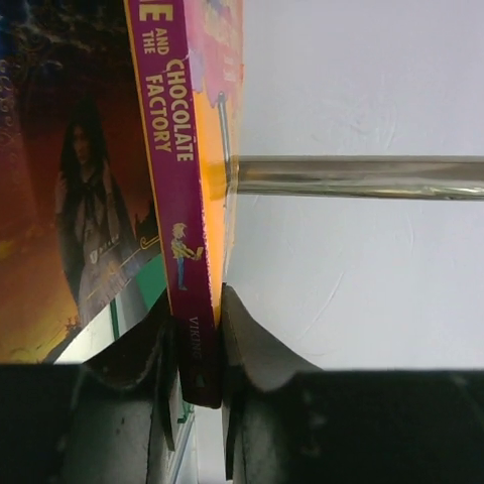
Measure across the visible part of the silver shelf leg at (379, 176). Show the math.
Real span ≈ 2.4 cm
Opposite edges: (379, 156), (379, 197)
Span in pixels = 197 - 156 = 41 px
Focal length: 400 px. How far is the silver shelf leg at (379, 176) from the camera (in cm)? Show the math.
Depth = focal length · real span / span in pixels = 400 · 2.4 / 41 = 23.4 cm
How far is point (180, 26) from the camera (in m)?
0.08
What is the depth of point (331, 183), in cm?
23.9
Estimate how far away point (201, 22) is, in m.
0.09
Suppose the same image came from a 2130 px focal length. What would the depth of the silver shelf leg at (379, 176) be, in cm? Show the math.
Depth = focal length · real span / span in pixels = 2130 · 2.4 / 41 = 124.7 cm
